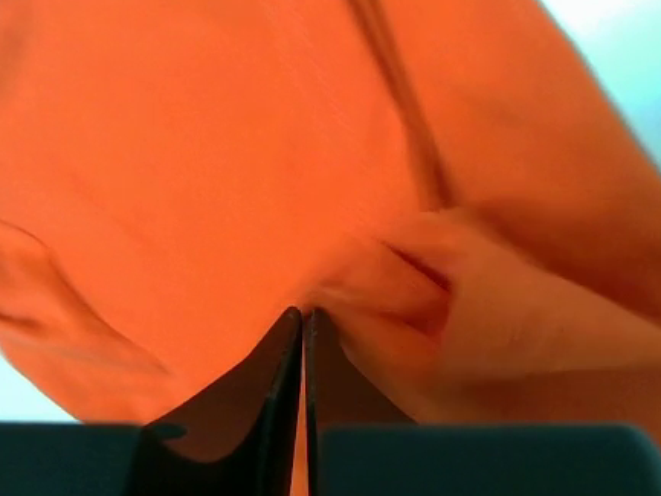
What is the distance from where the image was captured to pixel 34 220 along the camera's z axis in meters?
0.216

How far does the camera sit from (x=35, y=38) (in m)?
0.193

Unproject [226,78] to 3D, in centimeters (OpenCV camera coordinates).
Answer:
(-2.8, -4.6, 16.3)

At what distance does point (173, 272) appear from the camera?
0.190 meters

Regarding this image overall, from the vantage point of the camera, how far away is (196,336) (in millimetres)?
189

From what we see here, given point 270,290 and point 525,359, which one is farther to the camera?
point 270,290

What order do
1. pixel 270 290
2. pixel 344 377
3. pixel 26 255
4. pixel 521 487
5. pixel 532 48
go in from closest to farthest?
pixel 521 487 → pixel 344 377 → pixel 532 48 → pixel 270 290 → pixel 26 255

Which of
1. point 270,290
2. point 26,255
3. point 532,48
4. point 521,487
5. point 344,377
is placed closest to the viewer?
point 521,487

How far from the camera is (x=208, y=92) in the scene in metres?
0.168

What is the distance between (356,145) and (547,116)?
0.147 ft

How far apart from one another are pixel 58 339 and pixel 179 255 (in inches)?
2.50

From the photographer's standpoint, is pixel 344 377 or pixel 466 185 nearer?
pixel 344 377

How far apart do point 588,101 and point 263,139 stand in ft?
0.268

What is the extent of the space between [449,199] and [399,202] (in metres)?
0.012

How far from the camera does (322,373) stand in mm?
102

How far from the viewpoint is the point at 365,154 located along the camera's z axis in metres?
0.147

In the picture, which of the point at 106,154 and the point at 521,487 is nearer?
the point at 521,487

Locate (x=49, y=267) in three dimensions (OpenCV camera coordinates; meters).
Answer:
(-0.102, 0.007, 0.217)

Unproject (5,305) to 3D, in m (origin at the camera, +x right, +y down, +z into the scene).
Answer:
(-0.123, 0.022, 0.224)

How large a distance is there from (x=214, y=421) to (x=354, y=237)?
8.0 centimetres

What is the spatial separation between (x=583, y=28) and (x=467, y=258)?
51mm

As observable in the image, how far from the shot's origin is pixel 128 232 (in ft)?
0.646

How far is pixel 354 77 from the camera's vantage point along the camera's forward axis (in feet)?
0.470
